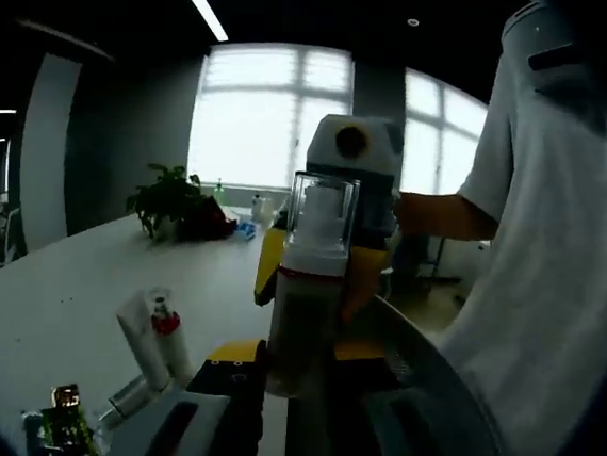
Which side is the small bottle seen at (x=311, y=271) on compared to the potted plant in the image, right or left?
right

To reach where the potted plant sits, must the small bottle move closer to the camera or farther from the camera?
farther

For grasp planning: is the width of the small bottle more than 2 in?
No

